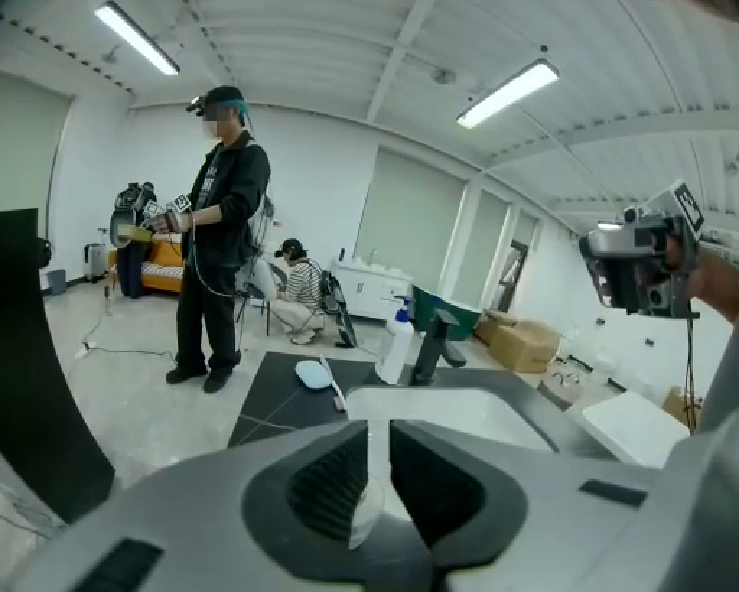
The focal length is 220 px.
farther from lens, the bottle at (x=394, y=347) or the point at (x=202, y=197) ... The point at (x=202, y=197)
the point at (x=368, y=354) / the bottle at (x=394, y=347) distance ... 1.71 m
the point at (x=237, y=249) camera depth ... 1.02 m
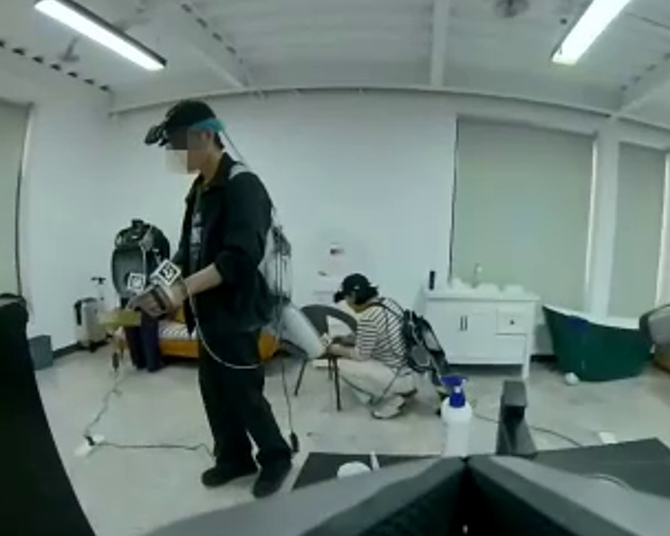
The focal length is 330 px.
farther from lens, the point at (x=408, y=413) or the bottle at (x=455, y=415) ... The point at (x=408, y=413)
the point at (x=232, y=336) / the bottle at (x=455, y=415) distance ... 1.05 m
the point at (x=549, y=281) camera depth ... 2.84 m
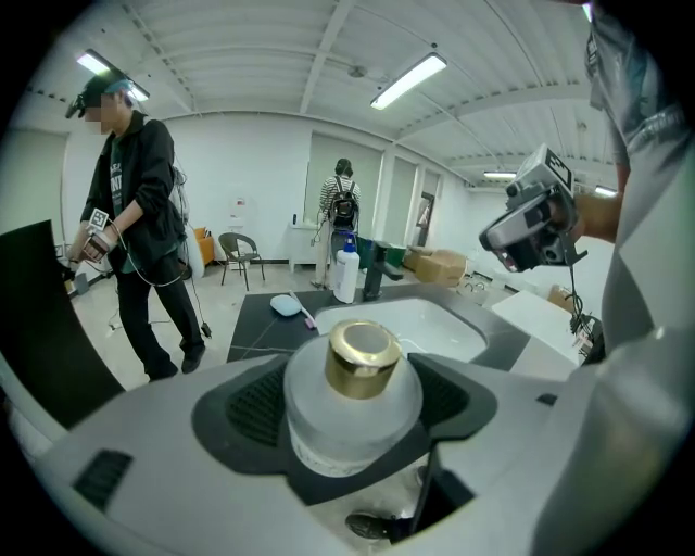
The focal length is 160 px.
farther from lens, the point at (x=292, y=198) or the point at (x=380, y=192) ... The point at (x=380, y=192)
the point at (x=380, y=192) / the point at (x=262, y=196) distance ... 2.30 m
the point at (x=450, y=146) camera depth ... 2.51 m
